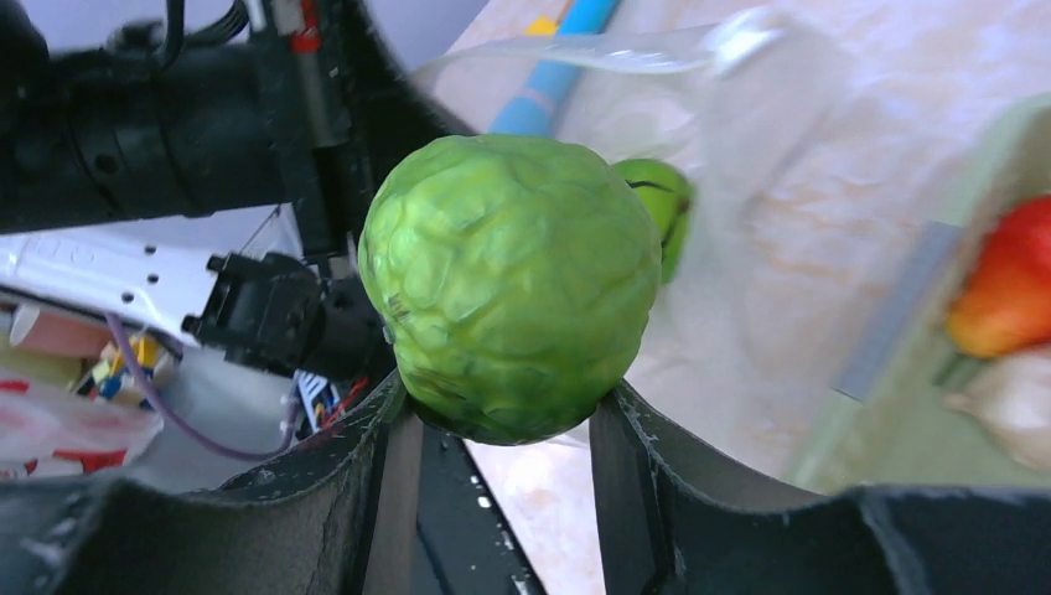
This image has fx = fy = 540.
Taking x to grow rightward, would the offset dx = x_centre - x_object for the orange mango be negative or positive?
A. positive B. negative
B

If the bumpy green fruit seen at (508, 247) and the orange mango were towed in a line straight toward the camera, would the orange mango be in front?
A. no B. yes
A

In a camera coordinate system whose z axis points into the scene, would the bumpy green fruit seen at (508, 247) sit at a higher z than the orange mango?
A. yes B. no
B

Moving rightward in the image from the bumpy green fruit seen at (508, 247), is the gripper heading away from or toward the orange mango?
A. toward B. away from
A

